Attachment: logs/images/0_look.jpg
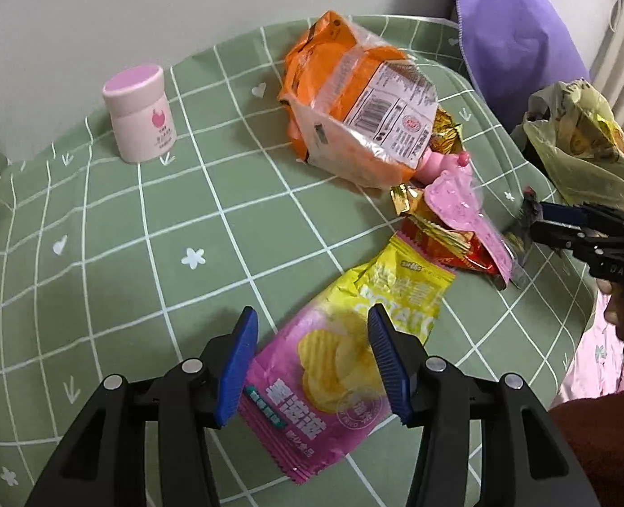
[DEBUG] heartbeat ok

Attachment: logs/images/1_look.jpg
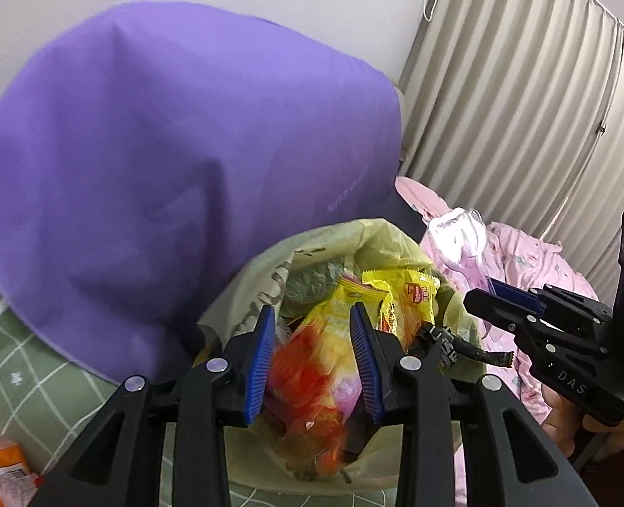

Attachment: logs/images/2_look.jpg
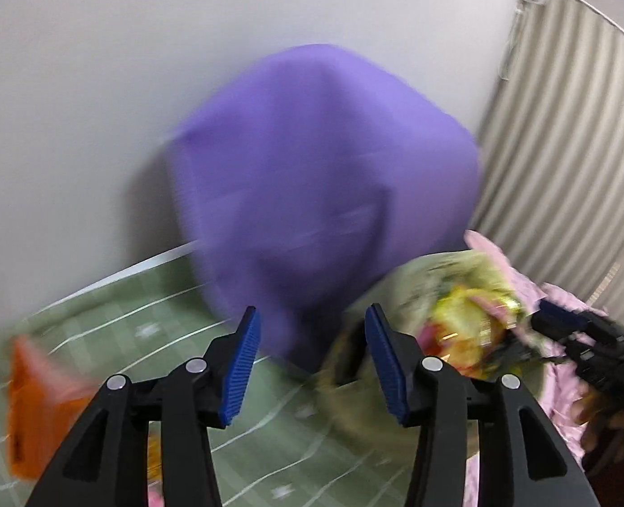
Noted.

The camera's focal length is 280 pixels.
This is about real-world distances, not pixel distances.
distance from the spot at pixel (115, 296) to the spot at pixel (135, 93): 6.2 inches
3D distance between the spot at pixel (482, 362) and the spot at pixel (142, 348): 12.3 inches
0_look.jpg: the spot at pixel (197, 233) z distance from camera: 6.1 inches
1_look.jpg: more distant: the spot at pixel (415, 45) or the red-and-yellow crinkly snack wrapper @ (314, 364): the spot at pixel (415, 45)
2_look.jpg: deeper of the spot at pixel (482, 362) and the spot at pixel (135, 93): the spot at pixel (482, 362)
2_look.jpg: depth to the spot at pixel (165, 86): 6.2 inches
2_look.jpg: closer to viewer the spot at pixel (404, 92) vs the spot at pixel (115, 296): the spot at pixel (115, 296)
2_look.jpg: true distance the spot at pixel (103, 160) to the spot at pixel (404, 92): 13.4 inches
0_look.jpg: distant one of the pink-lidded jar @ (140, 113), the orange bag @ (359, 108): the orange bag
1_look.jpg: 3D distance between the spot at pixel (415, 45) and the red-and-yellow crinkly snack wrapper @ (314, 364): 73.4 inches
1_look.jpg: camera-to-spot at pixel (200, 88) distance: 6.3 inches
